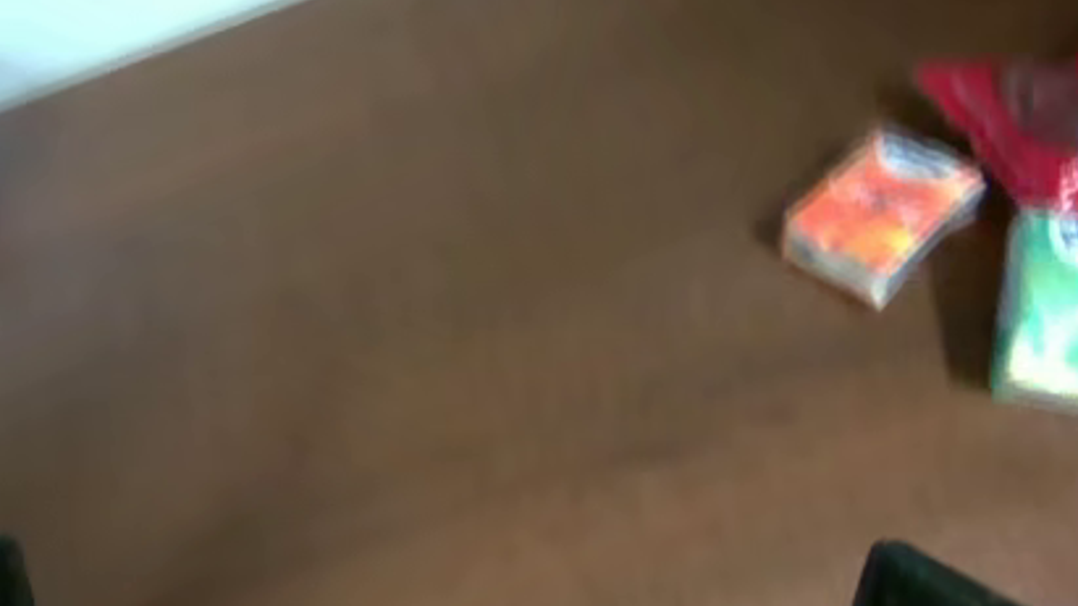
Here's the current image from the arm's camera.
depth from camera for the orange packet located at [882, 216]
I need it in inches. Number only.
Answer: 15.0
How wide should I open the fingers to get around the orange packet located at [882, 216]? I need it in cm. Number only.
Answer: 5.9
